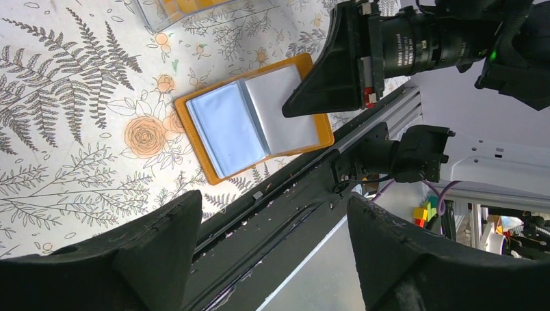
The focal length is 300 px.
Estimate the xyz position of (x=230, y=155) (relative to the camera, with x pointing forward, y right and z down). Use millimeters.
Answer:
(335, -50, 0)

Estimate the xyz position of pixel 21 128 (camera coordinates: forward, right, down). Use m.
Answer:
(0.223, -0.193, -0.020)

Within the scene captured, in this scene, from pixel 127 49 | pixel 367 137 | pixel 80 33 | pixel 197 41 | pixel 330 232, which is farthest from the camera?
pixel 367 137

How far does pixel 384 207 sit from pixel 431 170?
21.3 cm

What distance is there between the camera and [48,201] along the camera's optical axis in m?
0.236

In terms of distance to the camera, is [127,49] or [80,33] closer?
[80,33]

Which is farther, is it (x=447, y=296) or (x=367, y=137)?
(x=367, y=137)

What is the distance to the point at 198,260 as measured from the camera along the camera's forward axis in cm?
33.1

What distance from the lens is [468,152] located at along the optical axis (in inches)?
16.53

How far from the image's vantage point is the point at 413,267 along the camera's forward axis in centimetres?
7.5

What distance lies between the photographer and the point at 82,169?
0.251 meters

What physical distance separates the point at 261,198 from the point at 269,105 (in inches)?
5.31

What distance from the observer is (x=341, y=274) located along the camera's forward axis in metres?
0.531

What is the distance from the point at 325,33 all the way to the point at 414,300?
0.467 metres

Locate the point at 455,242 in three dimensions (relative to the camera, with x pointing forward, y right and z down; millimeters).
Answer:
(82, 51, 25)

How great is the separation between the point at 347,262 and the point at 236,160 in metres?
0.337

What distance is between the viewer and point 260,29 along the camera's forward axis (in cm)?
38.2

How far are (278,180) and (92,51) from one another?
26.4cm

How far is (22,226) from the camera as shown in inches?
8.86

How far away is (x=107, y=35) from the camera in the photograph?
26.0 cm

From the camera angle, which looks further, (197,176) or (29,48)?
(197,176)

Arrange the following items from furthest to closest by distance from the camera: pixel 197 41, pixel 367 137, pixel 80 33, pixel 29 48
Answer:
pixel 367 137, pixel 197 41, pixel 80 33, pixel 29 48

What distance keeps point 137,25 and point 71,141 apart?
123mm
